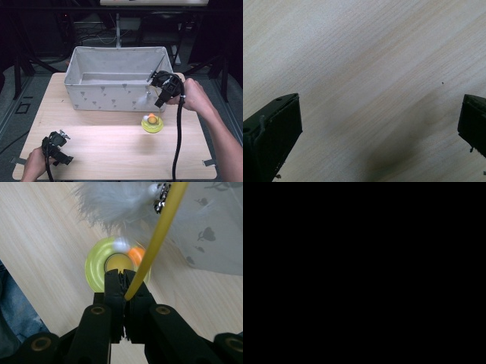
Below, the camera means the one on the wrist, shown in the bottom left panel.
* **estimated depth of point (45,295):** 33.0cm.
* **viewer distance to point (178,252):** 33.8cm.
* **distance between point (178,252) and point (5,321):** 39.6cm.
